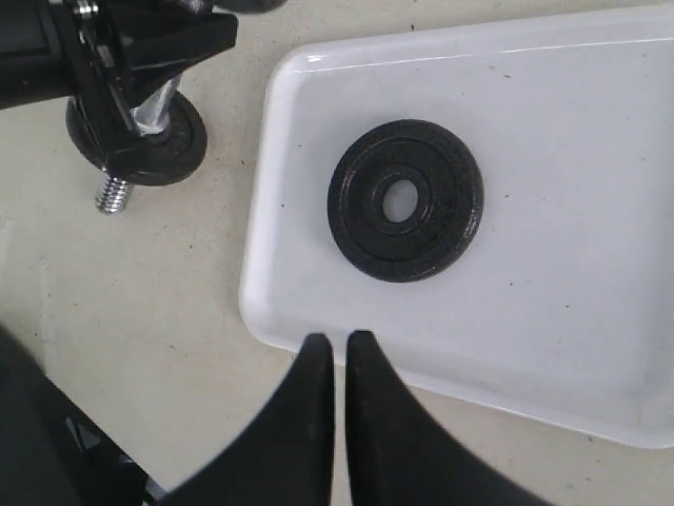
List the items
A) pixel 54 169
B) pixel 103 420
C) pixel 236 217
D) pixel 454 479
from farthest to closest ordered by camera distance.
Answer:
pixel 54 169 > pixel 103 420 > pixel 236 217 > pixel 454 479

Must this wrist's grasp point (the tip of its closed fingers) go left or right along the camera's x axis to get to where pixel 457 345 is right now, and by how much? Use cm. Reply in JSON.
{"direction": "right", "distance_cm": 6.4}

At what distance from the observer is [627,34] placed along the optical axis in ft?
0.843

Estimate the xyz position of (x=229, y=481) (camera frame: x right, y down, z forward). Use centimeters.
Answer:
(-1.3, 3.1, 6.5)

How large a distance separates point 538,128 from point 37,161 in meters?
0.463

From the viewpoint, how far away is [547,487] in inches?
9.83

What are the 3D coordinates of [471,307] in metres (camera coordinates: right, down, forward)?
(0.072, 0.040, 0.276)

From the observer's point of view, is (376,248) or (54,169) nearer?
(376,248)

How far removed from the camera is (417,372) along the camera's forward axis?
287 millimetres

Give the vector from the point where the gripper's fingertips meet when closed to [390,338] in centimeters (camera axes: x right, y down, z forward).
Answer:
(3.0, 2.8, 17.8)

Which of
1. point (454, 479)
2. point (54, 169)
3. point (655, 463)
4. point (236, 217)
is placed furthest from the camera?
point (54, 169)

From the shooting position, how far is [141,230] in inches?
16.57

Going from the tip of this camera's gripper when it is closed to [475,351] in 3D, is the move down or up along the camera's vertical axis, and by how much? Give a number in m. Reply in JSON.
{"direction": "down", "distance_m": 0.029}

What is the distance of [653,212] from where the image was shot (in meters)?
0.243

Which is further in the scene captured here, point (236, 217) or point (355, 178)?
point (236, 217)

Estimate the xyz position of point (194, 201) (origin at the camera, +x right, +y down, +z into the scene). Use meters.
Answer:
(-0.107, -0.022, 0.393)

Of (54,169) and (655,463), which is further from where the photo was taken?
(54,169)

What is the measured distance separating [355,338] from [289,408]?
3.2 cm

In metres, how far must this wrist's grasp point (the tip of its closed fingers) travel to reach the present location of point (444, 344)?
0.173

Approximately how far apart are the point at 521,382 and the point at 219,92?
11.24 inches

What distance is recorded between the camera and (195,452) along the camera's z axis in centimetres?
36.8

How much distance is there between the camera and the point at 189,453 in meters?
0.371

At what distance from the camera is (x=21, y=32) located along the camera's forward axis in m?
0.234

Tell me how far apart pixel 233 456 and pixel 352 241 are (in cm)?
23.3

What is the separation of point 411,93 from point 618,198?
0.414 feet

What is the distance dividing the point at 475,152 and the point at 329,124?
98 millimetres

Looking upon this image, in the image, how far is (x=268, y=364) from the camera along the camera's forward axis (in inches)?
13.48
